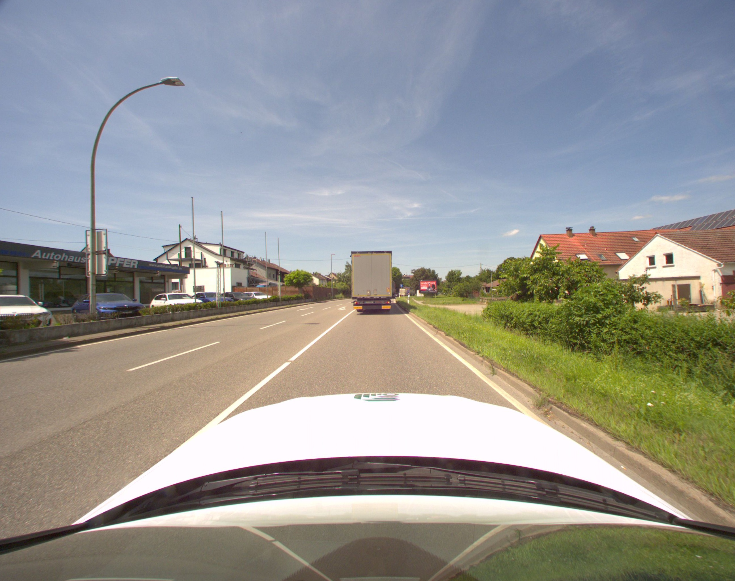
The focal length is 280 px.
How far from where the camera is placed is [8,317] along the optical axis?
27.1 ft

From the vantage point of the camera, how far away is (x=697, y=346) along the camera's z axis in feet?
16.5

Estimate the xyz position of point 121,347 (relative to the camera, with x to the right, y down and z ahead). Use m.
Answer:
(-7.20, 1.67, 7.89)

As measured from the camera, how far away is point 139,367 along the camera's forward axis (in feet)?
18.6

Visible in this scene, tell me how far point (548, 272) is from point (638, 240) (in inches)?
1470

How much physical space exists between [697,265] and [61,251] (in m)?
45.1

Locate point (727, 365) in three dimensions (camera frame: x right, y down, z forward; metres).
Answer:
(5.83, 1.25, 4.52)

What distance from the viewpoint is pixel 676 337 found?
205 inches

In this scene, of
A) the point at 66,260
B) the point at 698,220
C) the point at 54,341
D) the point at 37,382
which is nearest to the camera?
the point at 37,382

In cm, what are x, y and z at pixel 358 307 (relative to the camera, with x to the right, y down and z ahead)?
(-86, 111, 1711)

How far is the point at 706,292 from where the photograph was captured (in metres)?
20.8

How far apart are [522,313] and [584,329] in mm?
3239

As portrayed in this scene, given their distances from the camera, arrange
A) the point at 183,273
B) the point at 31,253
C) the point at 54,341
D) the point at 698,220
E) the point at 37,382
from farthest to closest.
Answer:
the point at 698,220 → the point at 183,273 → the point at 31,253 → the point at 54,341 → the point at 37,382

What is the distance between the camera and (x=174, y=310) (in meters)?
14.4

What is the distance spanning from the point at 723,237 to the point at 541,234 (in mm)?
17004

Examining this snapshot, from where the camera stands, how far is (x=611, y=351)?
5896 mm

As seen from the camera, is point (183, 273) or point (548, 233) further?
point (548, 233)

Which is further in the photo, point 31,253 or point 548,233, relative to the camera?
point 548,233

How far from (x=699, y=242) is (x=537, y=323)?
2501 centimetres

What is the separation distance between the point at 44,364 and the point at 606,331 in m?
13.0

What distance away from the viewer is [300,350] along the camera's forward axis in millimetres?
7147

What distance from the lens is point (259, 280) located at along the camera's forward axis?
168 ft

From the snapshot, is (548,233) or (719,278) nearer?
(719,278)
